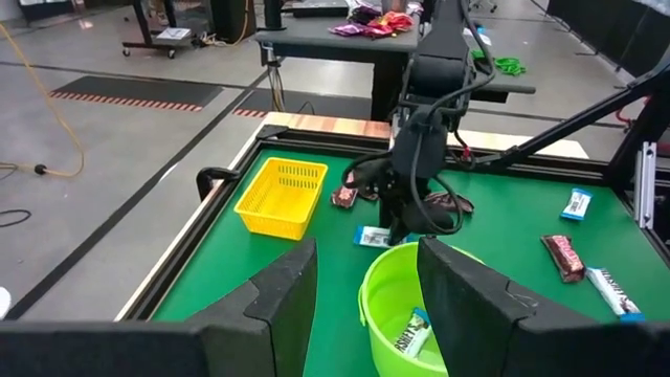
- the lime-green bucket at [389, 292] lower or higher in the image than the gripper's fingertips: lower
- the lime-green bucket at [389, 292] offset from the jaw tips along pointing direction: 243 mm
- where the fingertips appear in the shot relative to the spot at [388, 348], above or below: above
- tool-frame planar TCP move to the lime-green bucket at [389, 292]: right by 51 mm, down by 196 mm
